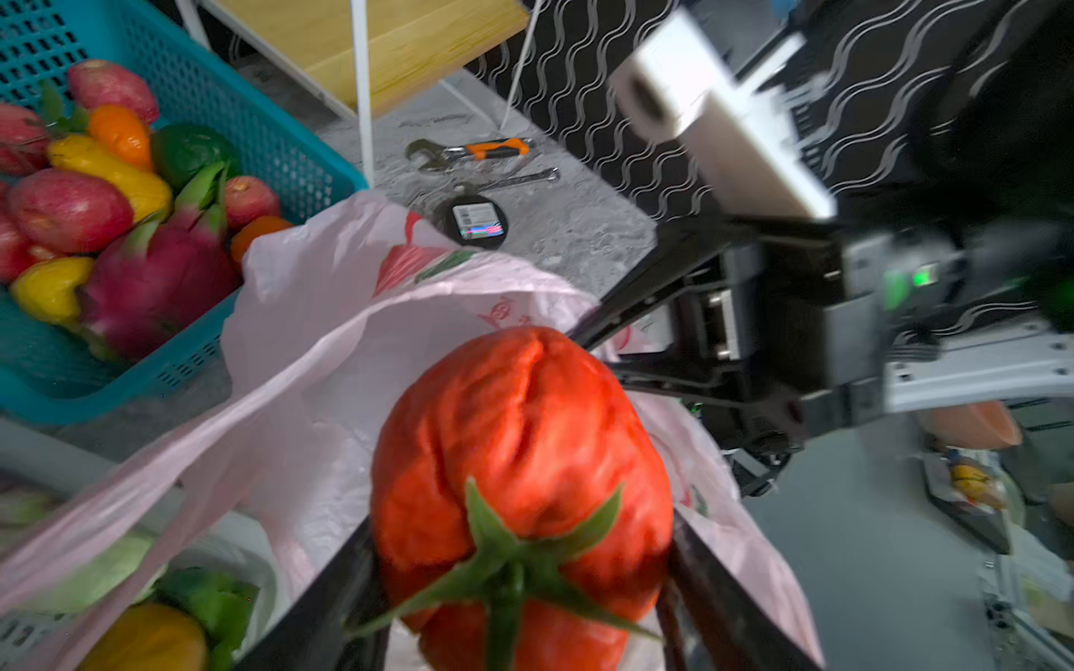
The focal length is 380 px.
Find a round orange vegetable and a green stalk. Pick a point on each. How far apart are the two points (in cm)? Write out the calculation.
Round orange vegetable: at (520, 506), depth ≈ 6.7 cm
Green stalk: at (509, 574), depth ≈ 6.6 cm
Gap in the image plane ≈ 1.1 cm
Depth gap = 6.7 − 6.6 = 0.1 cm
Total distance = √(gap in the image plane² + depth gap²) = √(1.1² + 0.1²) = 1.1 cm
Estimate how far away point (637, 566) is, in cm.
7.2
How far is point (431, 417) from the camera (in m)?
0.074
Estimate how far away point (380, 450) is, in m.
0.078
